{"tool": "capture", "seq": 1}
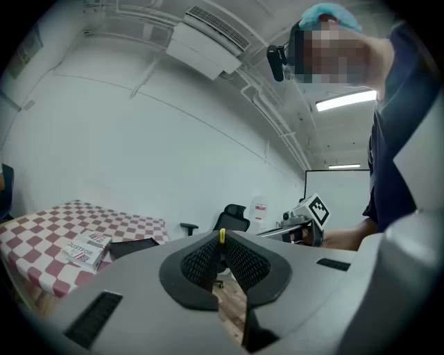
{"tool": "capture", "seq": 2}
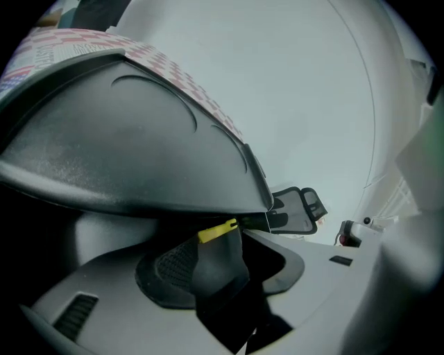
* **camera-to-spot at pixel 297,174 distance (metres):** 0.92
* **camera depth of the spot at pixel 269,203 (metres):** 0.16
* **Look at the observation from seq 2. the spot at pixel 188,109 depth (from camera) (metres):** 0.11
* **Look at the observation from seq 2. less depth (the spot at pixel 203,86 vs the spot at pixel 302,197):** spot at pixel 203,86
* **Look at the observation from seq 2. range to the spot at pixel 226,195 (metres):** 0.10
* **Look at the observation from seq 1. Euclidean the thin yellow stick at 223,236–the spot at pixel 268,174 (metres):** 2.35
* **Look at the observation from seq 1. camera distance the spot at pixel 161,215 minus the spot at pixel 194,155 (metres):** -0.24
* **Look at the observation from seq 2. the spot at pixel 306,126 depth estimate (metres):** 0.64
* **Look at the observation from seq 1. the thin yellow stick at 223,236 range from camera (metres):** 0.10
